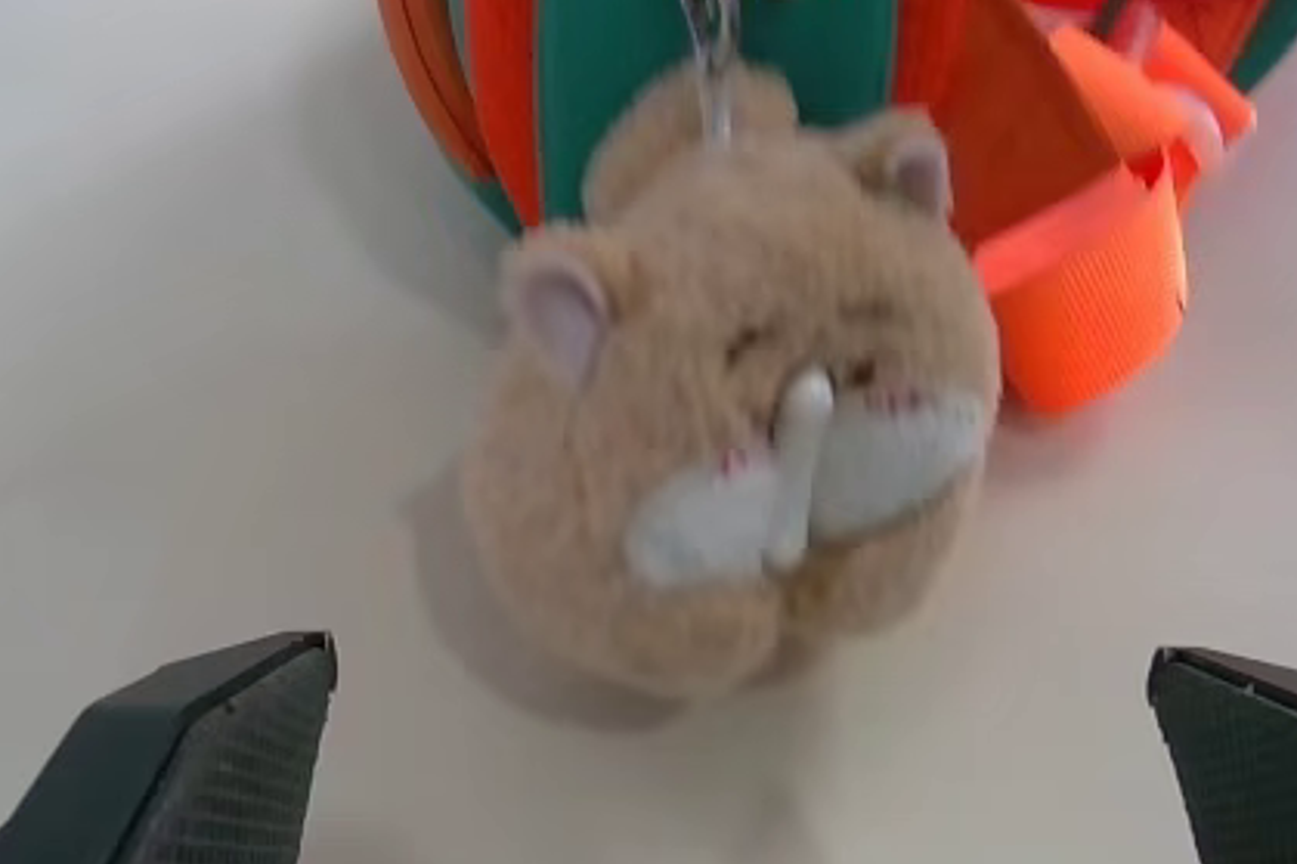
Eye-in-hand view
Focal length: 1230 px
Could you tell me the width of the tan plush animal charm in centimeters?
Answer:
Maybe 5.9 cm.
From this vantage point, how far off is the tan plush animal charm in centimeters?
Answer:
I'd estimate 13.7 cm.
